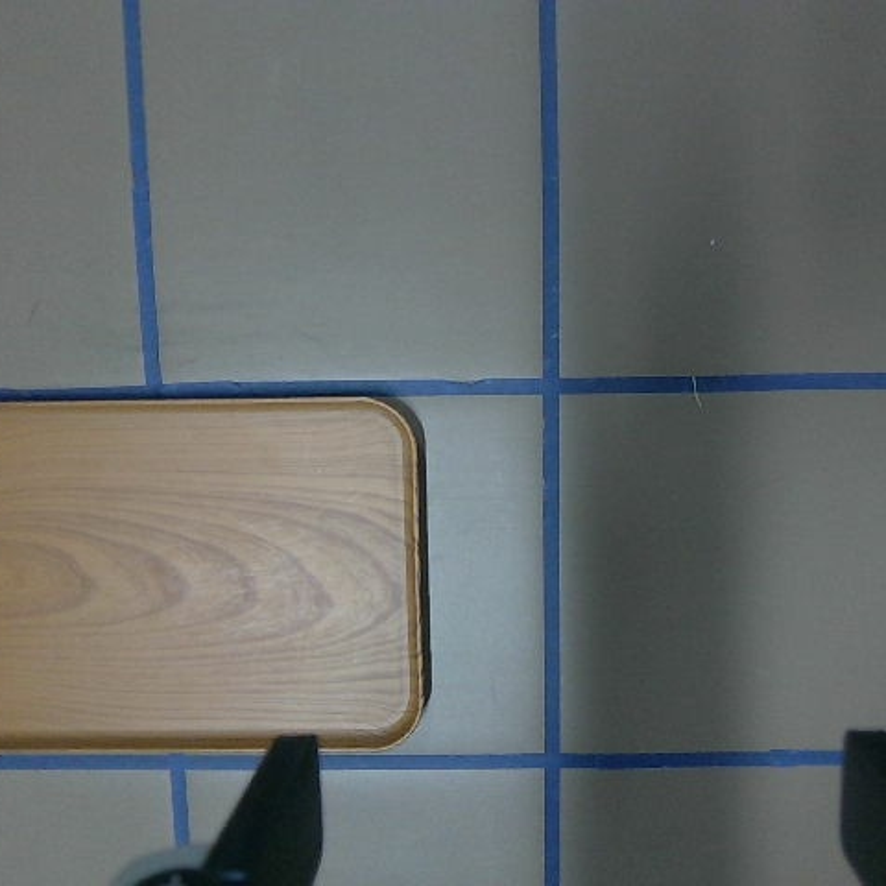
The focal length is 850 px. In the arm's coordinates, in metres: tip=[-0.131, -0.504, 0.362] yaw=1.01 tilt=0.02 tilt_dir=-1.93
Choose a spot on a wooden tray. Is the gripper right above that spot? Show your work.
Wooden tray: pixel (174, 573)
Where the gripper would land: (543, 472)
Offset right in the picture ≈ -0.232 m
Offset up in the picture ≈ -0.061 m
Picture right, in the arm's axes = (cos(yaw), sin(yaw)) = (cos(1.01), sin(1.01)) = (0.532, 0.847)
Picture up, in the arm's axes = (-sin(yaw), cos(yaw)) = (-0.847, 0.532)
Move = offset right × picture right + offset up × picture up = -0.232 × (0.532, 0.847) + (-0.061) × (-0.847, 0.532) = (-0.072, -0.229) m
Goal = tip + move = (-0.131, -0.504) + (-0.072, -0.229) = (-0.203, -0.733) m
Distance to move = √((-0.072)² + (-0.229)²) = 0.240 m
Lined up (within 0.02 m)? 0.240 ≥ 0.02, so no
